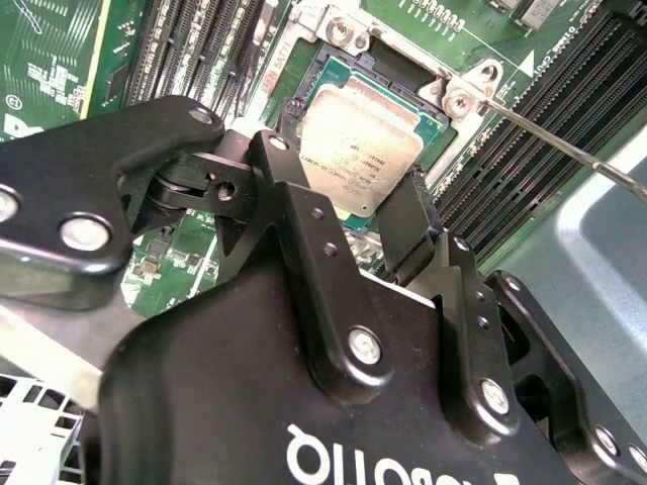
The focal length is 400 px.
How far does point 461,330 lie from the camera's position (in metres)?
0.09

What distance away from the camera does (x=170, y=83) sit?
0.13 meters

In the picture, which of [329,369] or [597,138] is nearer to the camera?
[329,369]

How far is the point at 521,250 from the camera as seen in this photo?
178mm

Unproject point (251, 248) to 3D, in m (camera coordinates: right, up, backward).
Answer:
(-0.018, -0.002, -0.102)

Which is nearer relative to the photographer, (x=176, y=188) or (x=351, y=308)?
(x=351, y=308)

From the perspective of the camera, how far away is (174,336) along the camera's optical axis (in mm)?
60

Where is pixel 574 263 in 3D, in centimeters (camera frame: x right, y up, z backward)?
(9.7, -0.9, -15.3)

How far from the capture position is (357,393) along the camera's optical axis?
0.06 metres

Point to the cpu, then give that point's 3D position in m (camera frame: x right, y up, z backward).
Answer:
(366, 142), at (0.016, 0.035, -0.141)

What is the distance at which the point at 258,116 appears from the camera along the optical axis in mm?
142

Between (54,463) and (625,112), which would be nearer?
(625,112)

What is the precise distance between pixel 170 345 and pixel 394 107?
0.357 ft

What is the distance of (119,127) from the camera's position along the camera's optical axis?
0.09 meters

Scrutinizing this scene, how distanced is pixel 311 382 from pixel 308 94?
10.0 cm

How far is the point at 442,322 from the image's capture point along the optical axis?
0.318 feet

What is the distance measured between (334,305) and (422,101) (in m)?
0.09

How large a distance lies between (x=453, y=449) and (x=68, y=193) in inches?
3.10
